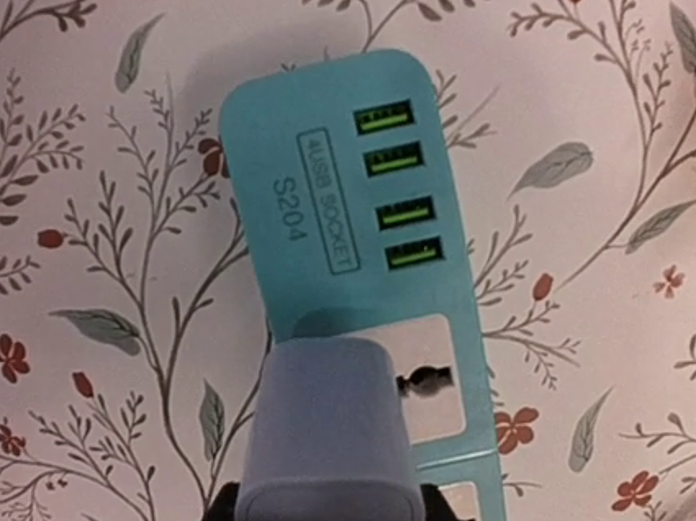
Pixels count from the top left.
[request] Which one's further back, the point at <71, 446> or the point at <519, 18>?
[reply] The point at <71, 446> is deeper.
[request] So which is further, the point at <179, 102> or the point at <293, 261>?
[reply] The point at <179, 102> is deeper.
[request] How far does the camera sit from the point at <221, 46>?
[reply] Somewhere near 0.143 m.
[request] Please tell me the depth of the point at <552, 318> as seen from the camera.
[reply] Its depth is about 0.161 m.
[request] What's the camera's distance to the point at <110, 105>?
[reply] Close to 0.147 m.
